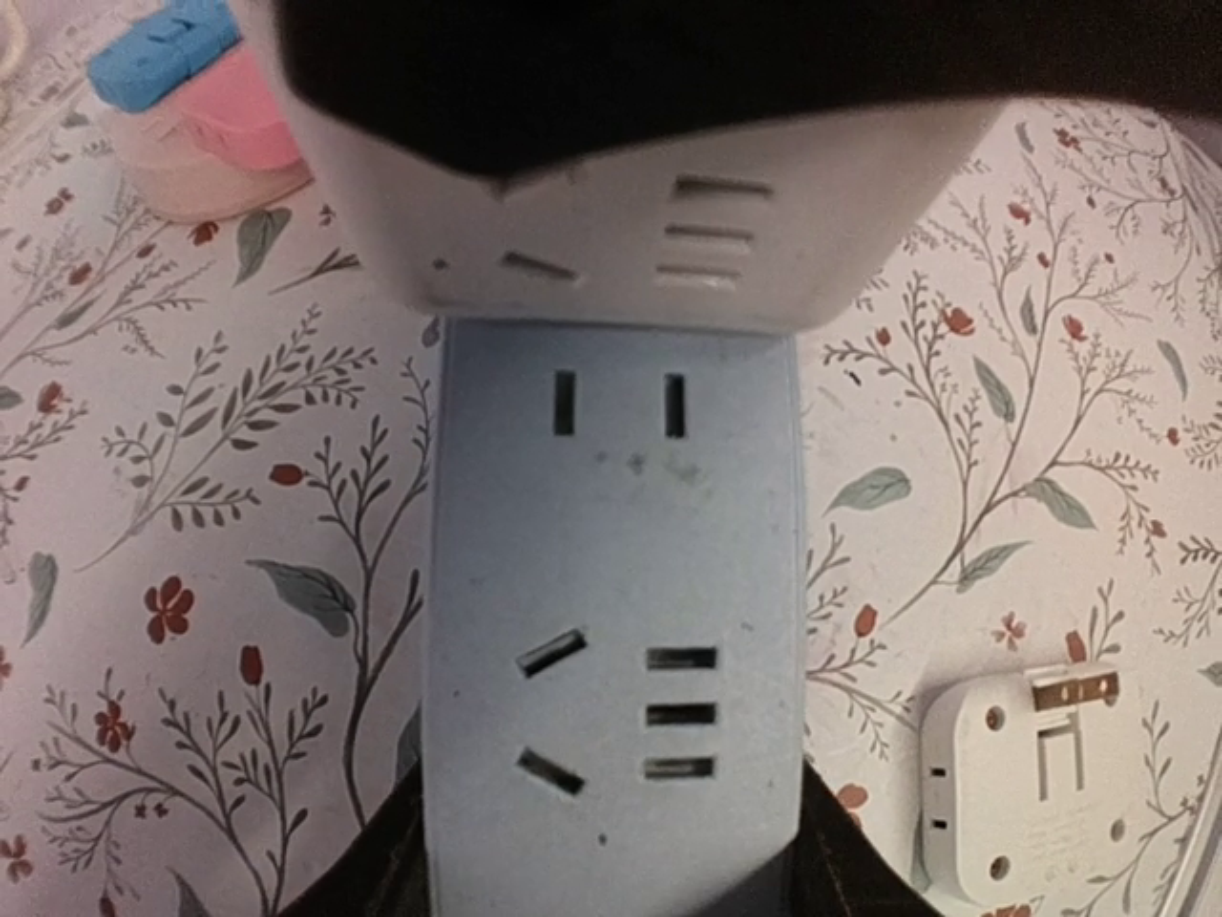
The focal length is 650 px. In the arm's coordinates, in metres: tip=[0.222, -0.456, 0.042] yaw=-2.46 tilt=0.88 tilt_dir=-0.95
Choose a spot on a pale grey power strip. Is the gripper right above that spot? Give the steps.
Pale grey power strip: pixel (613, 639)
Where the gripper would land: (607, 780)
Gap right in the picture ≈ -0.002 m
Gap up in the picture ≈ 0.018 m
Picture right, in the arm's axes = (cos(yaw), sin(yaw)) = (cos(-2.46), sin(-2.46)) = (-0.777, -0.630)
Picture up, in the arm's axes = (-sin(yaw), cos(yaw)) = (0.630, -0.777)
Move = gap right × picture right + gap up × picture up = -0.002 × (-0.777, -0.630) + 0.018 × (0.630, -0.777) = (0.013, -0.013) m
Goal = tip + move = (0.222, -0.456) + (0.013, -0.013) = (0.235, -0.469) m
Distance to move = √(0.013² + (-0.013)²) = 0.018 m
Lined up (within 0.02 m)? 0.018 < 0.02, so yes
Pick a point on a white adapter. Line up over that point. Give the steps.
White adapter: pixel (1028, 763)
Where the gripper would land: (607, 780)
Gap right in the picture ≈ 0.100 m
Gap up in the picture ≈ -0.009 m (measured parallel to the ground, though from here the point appears above the landing spot)
Picture right, in the arm's axes = (cos(yaw), sin(yaw)) = (cos(-2.46), sin(-2.46)) = (-0.777, -0.630)
Picture up, in the arm's axes = (-sin(yaw), cos(yaw)) = (0.630, -0.777)
Move = gap right × picture right + gap up × picture up = 0.100 × (-0.777, -0.630) + (-0.009) × (0.630, -0.777) = (-0.083, -0.056) m
Goal = tip + move = (0.222, -0.456) + (-0.083, -0.056) = (0.139, -0.512) m
Distance to move = √((-0.083)² + (-0.056)²) = 0.100 m
Lined up before the move (within 0.02 m)? 0.100 ≥ 0.02, so no
